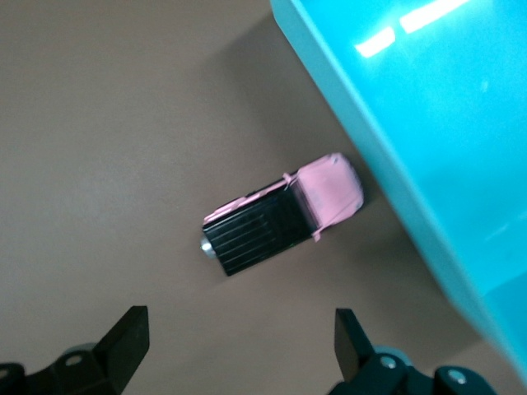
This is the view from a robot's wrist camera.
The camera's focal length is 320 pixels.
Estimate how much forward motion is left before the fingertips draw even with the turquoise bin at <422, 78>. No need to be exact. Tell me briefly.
11 centimeters forward.
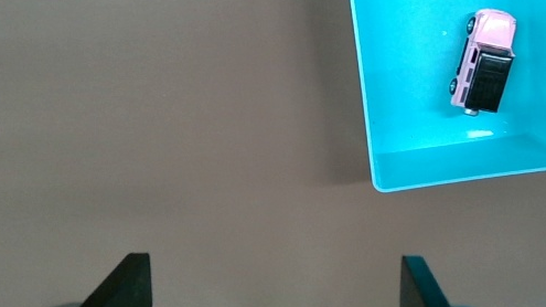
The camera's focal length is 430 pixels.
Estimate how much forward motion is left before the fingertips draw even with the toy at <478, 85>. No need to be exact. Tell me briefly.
35 centimeters forward.
